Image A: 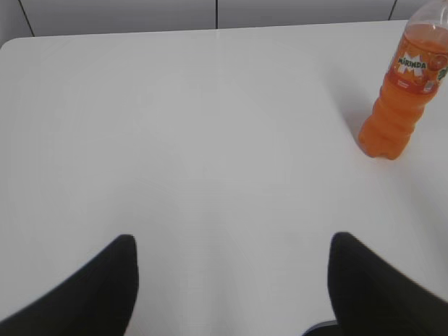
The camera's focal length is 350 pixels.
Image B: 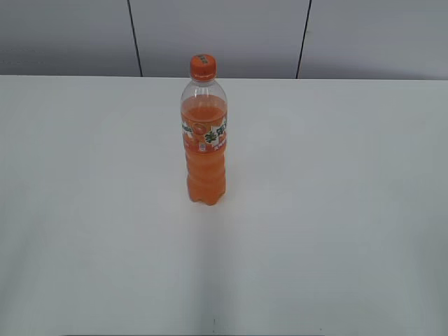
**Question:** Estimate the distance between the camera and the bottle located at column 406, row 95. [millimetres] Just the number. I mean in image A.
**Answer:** 409

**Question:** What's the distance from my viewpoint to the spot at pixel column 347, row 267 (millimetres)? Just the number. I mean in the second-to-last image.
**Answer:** 107

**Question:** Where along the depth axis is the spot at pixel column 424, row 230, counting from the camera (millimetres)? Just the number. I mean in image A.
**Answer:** 404

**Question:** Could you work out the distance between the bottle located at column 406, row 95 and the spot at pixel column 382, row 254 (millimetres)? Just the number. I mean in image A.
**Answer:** 181

